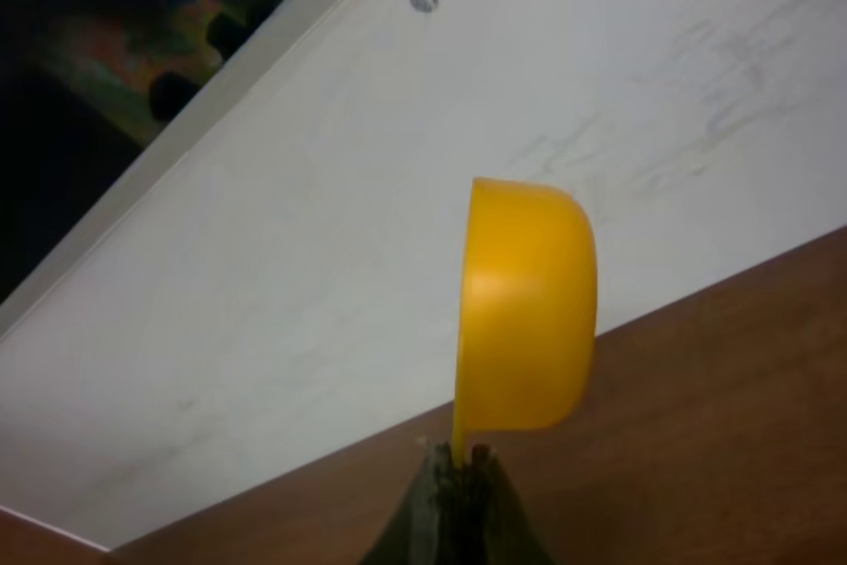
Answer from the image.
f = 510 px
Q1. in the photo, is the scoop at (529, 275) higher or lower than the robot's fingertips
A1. Higher

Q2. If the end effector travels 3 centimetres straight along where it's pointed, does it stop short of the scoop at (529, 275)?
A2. No

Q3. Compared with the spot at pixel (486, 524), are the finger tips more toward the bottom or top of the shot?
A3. Top

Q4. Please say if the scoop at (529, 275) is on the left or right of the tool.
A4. Right

